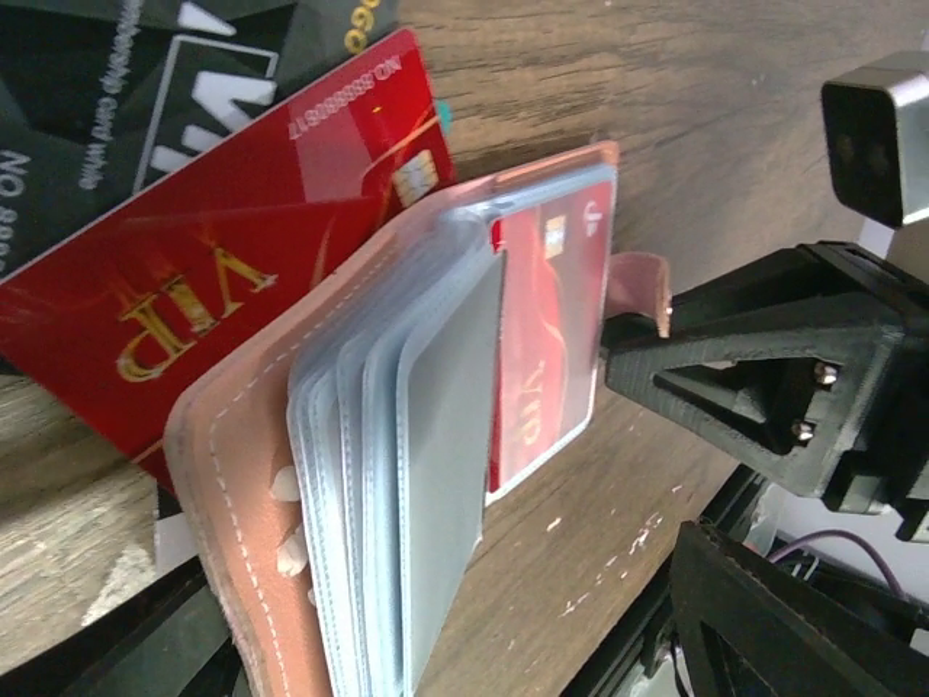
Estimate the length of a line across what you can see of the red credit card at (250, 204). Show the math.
Physical size ≈ 8.5 cm
Edge pixels: (66, 403), (411, 33)
Size in the image = √((411 − 66)² + (403 − 33)²) = 506 px
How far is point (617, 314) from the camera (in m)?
0.20
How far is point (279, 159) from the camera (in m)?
0.10
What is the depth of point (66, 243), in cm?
7.8
